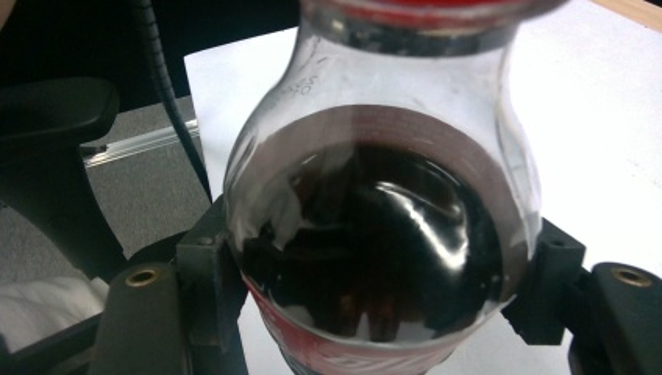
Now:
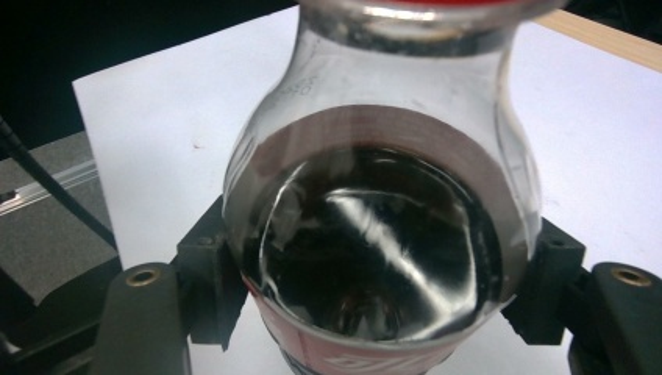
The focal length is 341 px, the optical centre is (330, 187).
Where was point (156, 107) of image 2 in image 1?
[258, 90]
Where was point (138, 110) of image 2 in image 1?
[241, 91]
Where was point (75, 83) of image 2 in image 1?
[186, 58]
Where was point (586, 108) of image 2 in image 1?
out of view
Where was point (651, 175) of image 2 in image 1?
out of view
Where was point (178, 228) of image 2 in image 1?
hidden
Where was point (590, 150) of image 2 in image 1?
out of view
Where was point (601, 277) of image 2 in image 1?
on the gripper
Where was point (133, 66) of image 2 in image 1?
[238, 47]
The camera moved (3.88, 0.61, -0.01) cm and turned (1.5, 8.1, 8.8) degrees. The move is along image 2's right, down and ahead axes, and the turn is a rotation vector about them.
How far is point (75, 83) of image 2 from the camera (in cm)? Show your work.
Match in image 1: (186, 58)
Lens distortion: small
With the camera's turn undone = (186, 58) rotated by (-1.5, -8.1, -8.8) degrees = (108, 87)
Shift in x = 108 - 75 = 33 px
Pixels from centre = 108 - 330 = -222 px
Depth = (focal length × move right - pixels from centre × move ahead) / shift = (341 × 3.88 - (-222) × (-0.01)) / 33 = (1323.08 - 2.22) / 33 = 1320.86 / 33 = 40.0 cm
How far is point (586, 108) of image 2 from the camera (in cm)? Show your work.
Match in image 1: out of view, so can't triangulate
Depth by eye ≈ 30.4 cm
